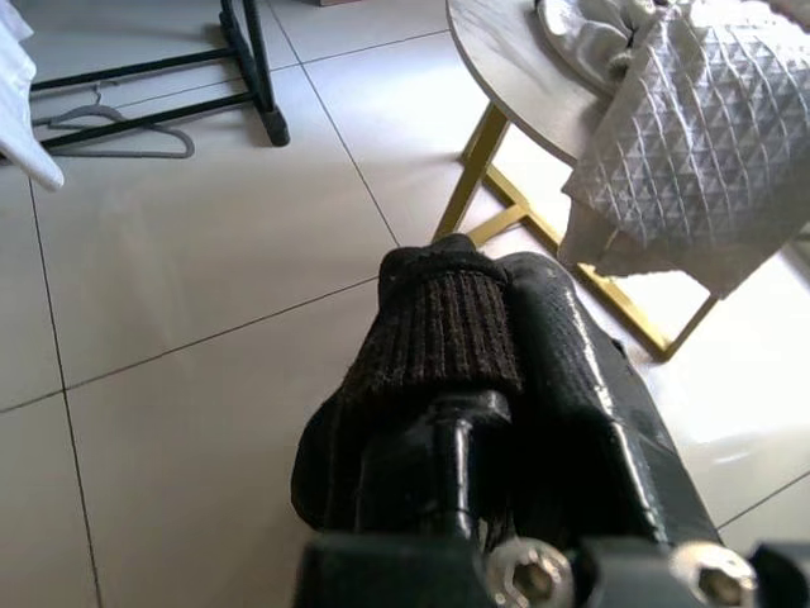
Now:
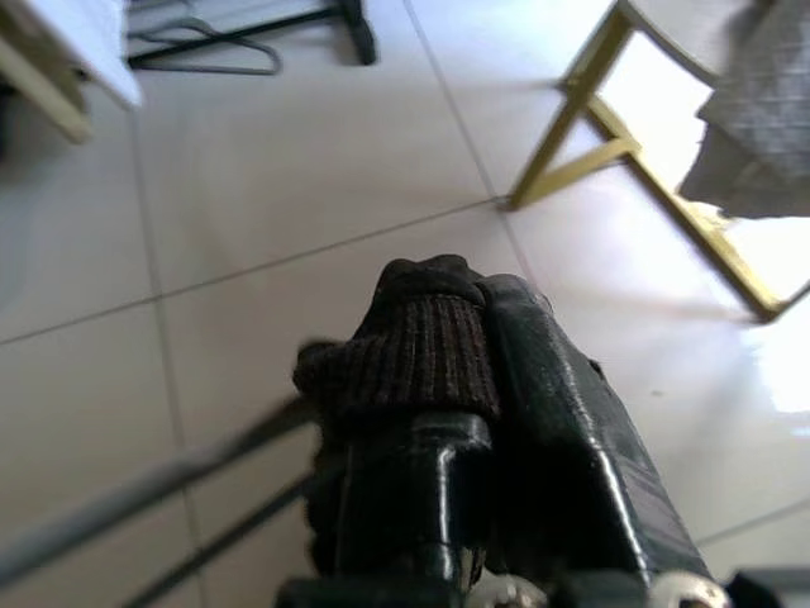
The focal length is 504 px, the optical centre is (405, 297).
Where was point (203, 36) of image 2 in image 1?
[111, 122]
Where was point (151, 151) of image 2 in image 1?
[58, 237]
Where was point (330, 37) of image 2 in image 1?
[242, 121]
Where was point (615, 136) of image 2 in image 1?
[514, 202]
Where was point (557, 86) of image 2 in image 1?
[458, 160]
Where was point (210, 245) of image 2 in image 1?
[125, 329]
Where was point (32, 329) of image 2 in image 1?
out of view
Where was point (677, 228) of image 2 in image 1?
[577, 282]
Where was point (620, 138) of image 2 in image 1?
[519, 204]
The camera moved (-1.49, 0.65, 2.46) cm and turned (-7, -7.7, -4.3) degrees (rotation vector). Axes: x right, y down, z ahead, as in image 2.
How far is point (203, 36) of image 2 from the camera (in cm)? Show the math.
Match in image 1: (111, 122)
Lens distortion: small
With the camera's turn undone = (111, 122) rotated by (7, 7.7, 4.3) degrees = (199, 45)
Shift in y = 45 - 36 = 9 px, too small to triangulate
Estimated depth ≈ 94.5 cm
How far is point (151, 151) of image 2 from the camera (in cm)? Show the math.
Match in image 1: (58, 237)
Lens distortion: small
With the camera's turn undone = (58, 237) rotated by (7, 7.7, 4.3) degrees = (150, 158)
Shift in y = 158 - 151 = 7 px, too small to triangulate
Estimated depth ≈ 86.8 cm
